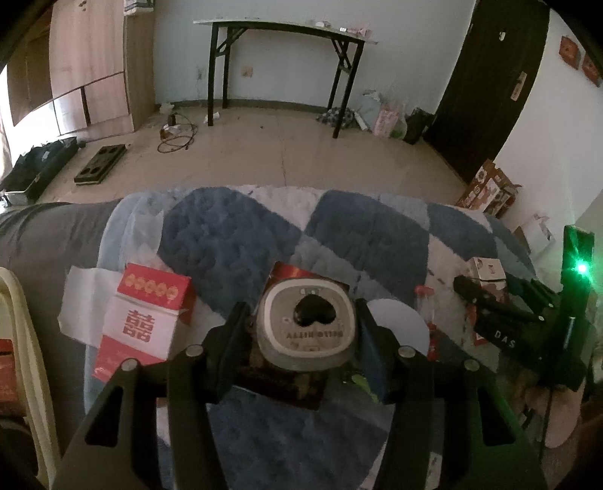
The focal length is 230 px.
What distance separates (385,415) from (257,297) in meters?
0.136

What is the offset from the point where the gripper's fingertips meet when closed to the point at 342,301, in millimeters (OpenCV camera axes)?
(20, -9, -26)

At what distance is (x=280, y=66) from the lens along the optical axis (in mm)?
1425

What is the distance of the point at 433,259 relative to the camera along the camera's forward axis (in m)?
0.226

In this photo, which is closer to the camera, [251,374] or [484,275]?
[251,374]

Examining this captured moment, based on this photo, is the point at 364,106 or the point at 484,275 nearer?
the point at 484,275

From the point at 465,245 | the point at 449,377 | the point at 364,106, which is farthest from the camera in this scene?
the point at 364,106

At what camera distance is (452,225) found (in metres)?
0.263

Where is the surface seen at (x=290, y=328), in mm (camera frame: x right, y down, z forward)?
(-4, 35, 94)

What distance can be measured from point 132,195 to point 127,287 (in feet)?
0.436

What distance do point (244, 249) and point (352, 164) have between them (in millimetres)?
1286

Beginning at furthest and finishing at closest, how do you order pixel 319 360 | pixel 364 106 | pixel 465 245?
pixel 364 106
pixel 465 245
pixel 319 360

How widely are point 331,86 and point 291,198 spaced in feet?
6.165

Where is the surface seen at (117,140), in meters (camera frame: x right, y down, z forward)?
(-1.275, -0.736, 1.125)

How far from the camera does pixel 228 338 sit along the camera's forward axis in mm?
85

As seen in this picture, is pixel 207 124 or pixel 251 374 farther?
pixel 207 124

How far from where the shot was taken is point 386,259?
214 millimetres

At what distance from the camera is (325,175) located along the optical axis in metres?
1.199

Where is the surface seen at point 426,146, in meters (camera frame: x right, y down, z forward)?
(1.210, -0.938, 1.827)

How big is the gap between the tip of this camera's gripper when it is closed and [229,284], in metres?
0.067

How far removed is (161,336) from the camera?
0.120 m

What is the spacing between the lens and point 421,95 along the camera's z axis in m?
1.577

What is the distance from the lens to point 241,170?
109.5 centimetres

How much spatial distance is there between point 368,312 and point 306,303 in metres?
0.030

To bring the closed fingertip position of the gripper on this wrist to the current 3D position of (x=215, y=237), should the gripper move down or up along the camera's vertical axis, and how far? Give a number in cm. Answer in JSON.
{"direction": "up", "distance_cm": 4.1}

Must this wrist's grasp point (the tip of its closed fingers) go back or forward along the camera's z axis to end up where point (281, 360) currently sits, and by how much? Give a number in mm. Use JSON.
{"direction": "back", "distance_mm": 39}

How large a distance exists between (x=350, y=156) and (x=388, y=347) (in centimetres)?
146.5
